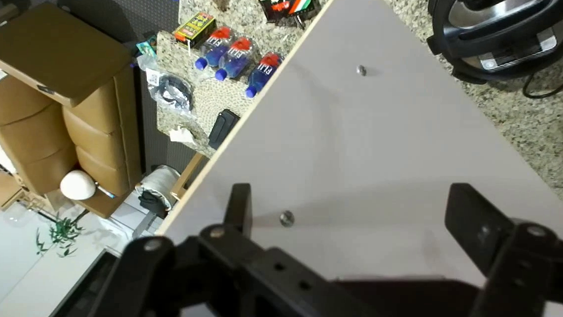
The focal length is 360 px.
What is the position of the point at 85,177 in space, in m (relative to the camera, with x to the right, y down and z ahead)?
(-1.894, 0.186, 3.530)

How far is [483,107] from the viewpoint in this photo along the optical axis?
97.6 cm

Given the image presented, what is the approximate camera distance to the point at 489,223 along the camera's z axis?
0.127m

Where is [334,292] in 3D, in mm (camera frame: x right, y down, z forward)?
(12, 30, 81)

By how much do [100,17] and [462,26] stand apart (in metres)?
2.583

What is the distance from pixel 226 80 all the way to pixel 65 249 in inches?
160.62

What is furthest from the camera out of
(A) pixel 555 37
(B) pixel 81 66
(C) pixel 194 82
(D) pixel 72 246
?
(D) pixel 72 246

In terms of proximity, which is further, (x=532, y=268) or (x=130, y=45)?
(x=130, y=45)

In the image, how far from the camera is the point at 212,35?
1081mm

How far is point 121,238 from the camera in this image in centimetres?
450.0

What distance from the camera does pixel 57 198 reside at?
147.97 inches

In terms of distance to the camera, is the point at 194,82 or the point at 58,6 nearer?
the point at 194,82

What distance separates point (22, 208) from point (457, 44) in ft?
15.907

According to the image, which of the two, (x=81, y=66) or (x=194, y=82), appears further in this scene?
(x=81, y=66)

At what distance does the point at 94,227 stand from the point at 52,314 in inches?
39.57

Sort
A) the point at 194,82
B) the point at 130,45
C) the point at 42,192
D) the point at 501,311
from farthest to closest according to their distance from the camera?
1. the point at 42,192
2. the point at 130,45
3. the point at 194,82
4. the point at 501,311

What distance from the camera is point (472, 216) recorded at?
139mm

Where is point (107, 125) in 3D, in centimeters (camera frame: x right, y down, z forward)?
(-132.6, -24.7, 278.7)

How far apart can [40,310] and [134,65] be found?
3.039 meters

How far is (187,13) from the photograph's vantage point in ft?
3.754

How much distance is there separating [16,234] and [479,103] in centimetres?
469.4

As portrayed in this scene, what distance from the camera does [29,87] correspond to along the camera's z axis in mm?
2533

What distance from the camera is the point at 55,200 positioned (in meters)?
3.735
